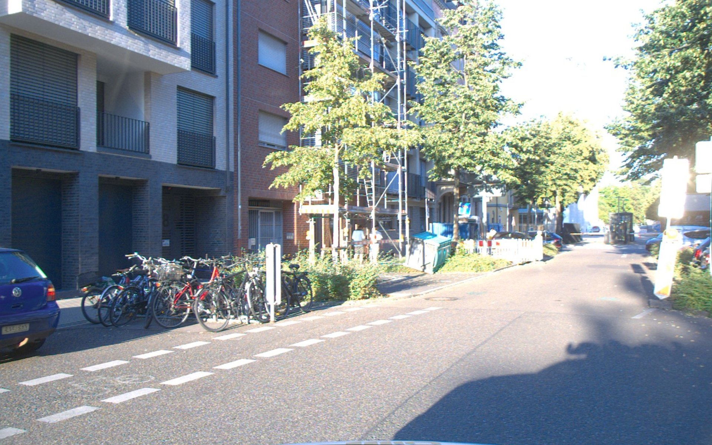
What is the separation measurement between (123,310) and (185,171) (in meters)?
7.94

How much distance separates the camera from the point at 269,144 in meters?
22.1

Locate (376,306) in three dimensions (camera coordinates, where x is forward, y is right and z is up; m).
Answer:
(12.50, 0.31, -1.75)

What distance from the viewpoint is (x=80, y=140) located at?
14.4 metres

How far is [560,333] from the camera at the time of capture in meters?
8.64

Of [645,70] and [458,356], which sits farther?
[645,70]

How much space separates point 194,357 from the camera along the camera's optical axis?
7736mm

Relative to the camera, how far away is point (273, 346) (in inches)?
326

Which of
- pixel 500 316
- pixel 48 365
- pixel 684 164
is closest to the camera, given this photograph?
pixel 48 365

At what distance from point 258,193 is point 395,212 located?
8437mm

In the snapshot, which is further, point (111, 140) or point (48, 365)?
point (111, 140)

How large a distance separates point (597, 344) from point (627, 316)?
130 inches

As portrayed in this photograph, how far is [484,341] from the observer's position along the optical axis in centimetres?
806

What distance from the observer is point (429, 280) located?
63.1 ft

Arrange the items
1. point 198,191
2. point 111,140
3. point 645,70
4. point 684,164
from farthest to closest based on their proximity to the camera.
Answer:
point 198,191 → point 111,140 → point 645,70 → point 684,164

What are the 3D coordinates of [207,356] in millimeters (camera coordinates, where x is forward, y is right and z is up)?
(7725, -1991, -1697)

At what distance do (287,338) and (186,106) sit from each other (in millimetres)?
11322

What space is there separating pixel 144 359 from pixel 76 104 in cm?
909

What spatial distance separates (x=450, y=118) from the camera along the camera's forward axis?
2566 centimetres

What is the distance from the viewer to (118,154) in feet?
50.9

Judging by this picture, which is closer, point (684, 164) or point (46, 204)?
point (684, 164)

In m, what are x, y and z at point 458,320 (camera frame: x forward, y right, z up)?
(9.94, 1.60, -1.62)

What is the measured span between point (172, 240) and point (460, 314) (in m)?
11.3
